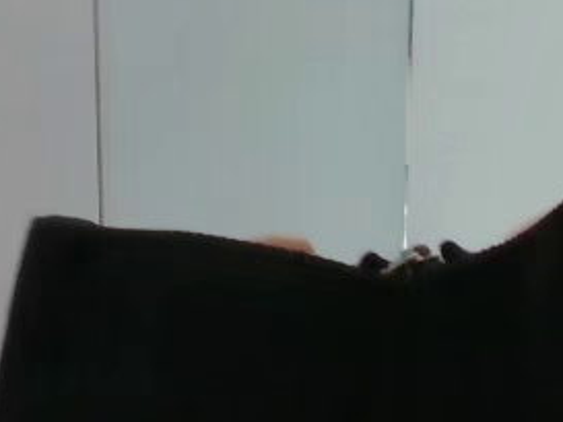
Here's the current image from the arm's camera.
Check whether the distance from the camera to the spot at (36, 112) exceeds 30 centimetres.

Yes.

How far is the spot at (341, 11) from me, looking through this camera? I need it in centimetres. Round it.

Roughly 86 centimetres from the viewpoint.

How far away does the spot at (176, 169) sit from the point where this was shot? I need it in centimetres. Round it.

Depth: 70 centimetres.

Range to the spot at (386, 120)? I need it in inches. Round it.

Estimated at 37 inches.

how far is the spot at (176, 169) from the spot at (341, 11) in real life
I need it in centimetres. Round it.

~22 centimetres

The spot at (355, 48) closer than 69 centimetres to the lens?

No.

